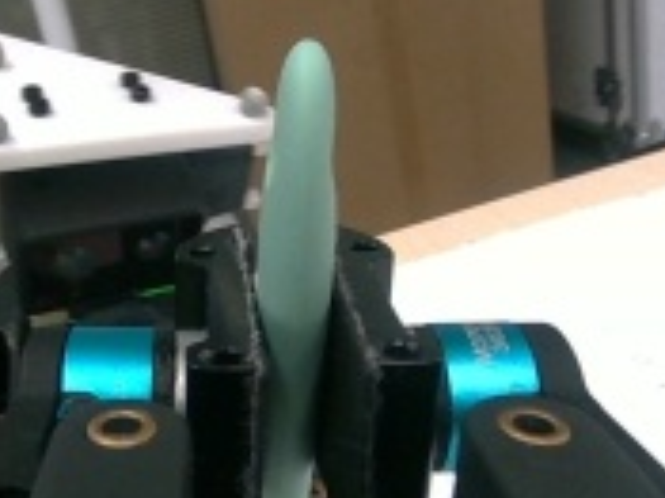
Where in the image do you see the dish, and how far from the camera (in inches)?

not visible

Find a slim pale-green utensil and give the pixel.

(298,153)

